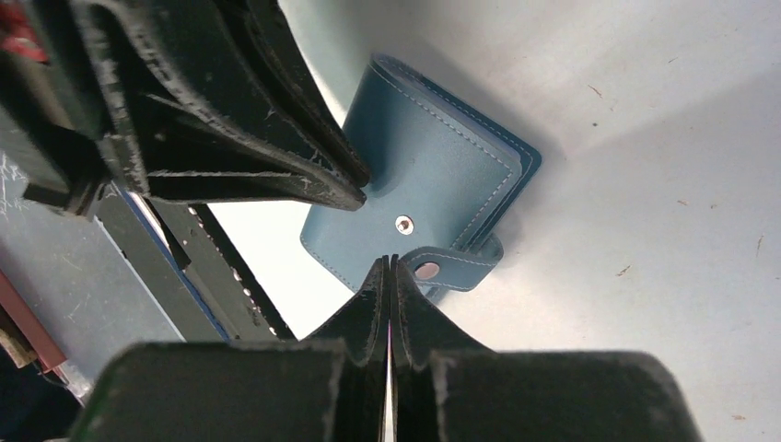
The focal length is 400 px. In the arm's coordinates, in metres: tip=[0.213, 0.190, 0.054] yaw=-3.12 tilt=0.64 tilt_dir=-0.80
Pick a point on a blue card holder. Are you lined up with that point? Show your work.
Blue card holder: at (454, 166)
Spot straight below the gripper: (418, 236)
Gap right in the picture ≈ 0.014 m
Gap up in the picture ≈ 0.034 m
Picture right, in the arm's axes = (cos(yaw), sin(yaw)) = (cos(-3.12), sin(-3.12)) = (-1.000, -0.022)
Picture up, in the arm's axes = (-sin(yaw), cos(yaw)) = (0.022, -1.000)
Move = gap right * picture right + gap up * picture up = 0.014 * (-1.000, -0.022) + 0.034 * (0.022, -1.000) = (-0.013, -0.034) m
Goal = tip + move = (0.213, 0.190) + (-0.013, -0.034) = (0.200, 0.156) m
Length of the move = sqrt((-0.013)^2 + (-0.034)^2) = 0.036 m
Lined up (within 0.02 m)? 0.036 >= 0.02, so no
